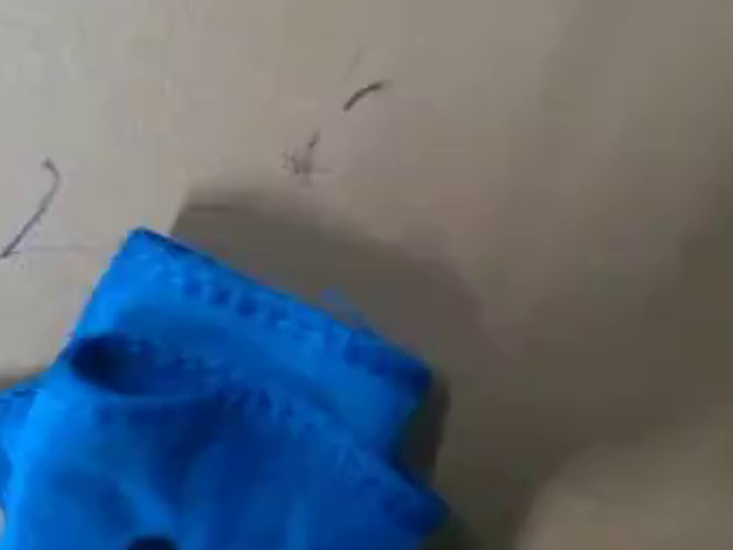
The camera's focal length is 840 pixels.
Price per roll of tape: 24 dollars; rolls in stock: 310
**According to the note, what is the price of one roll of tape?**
One roll of tape costs 24 dollars.

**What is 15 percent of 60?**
It is 9.

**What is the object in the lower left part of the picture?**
It is a folded or bunched piece of blue fabric with stitched edges.

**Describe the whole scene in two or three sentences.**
A bright blue piece of fabric with stitched hems lies bunched up on a plain beige-brown surface. A few dark pen-like marks are scattered on the surface above and to the left of it. Soft shadows fall beside the fabric and across the right side of the view.

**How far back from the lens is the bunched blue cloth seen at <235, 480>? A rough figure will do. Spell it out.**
One hundred thirty-five millimetres

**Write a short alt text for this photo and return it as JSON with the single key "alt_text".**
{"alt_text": "Blue stitched fabric bunched up on a beige surface with a few dark scribbled marks"}

